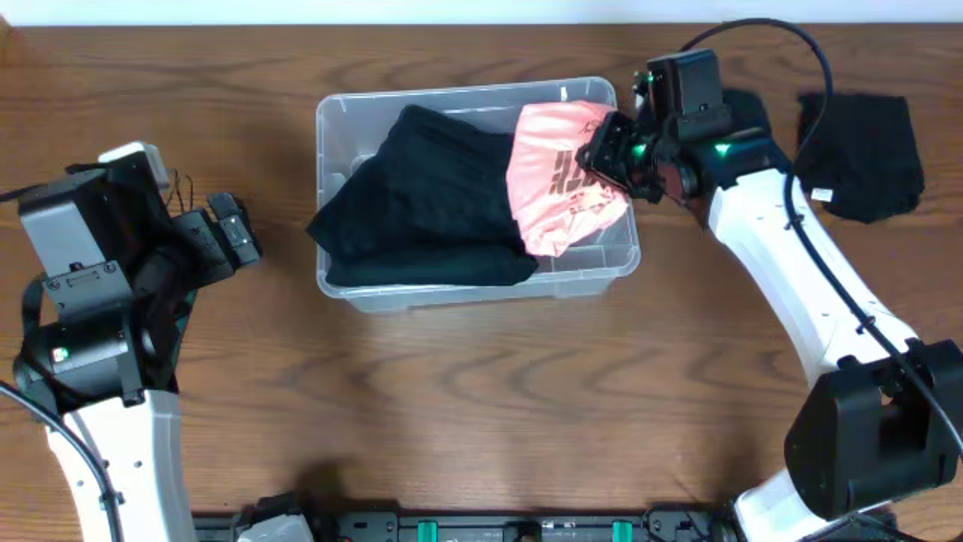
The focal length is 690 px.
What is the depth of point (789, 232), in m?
0.505
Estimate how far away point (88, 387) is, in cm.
41.4
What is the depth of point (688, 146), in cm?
57.4
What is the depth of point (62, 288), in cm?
45.4
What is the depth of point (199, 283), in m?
0.596
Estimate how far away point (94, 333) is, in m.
0.422
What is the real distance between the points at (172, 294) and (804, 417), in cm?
46.7
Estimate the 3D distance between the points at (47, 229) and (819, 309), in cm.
50.9
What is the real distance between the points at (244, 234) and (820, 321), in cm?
46.2
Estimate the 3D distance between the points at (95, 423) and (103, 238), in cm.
12.8
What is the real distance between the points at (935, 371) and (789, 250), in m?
0.120
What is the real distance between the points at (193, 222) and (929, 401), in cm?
56.5
